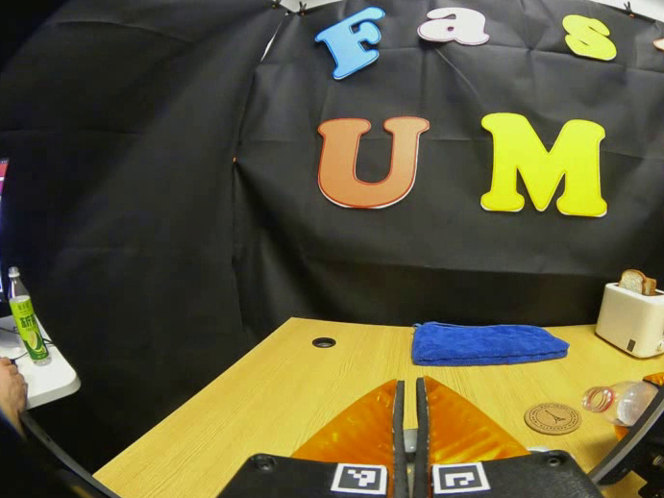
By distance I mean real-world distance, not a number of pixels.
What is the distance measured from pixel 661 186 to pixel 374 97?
0.845 meters

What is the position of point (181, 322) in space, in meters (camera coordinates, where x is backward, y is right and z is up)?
(-0.716, -0.406, -0.206)

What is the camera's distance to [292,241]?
0.816 m

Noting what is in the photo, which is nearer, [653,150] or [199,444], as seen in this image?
[199,444]

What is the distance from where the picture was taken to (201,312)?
30.26 inches

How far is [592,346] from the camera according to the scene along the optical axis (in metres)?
0.461

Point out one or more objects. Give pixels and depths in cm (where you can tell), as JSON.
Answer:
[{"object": "coaster", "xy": [553, 419], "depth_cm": 28.1}, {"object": "folded blue towel", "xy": [488, 343], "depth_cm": 52.6}, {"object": "white toaster", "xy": [637, 318], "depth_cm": 36.8}, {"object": "green bottle", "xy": [27, 316]}, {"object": "tilted bottle", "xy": [623, 401]}]

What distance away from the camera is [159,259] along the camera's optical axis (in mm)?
670

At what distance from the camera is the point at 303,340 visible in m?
0.656

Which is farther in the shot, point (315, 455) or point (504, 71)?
point (504, 71)

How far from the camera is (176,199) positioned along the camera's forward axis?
2.311 ft

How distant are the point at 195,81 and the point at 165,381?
888mm

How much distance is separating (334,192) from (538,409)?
2.277 feet

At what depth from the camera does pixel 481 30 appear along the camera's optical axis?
0.622 m

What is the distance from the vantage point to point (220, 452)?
0.275 meters

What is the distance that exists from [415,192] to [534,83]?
490 millimetres

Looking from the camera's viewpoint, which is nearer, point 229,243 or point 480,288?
point 480,288

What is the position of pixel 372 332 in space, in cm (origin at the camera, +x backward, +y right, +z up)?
(-70.1, 9.0, -22.4)
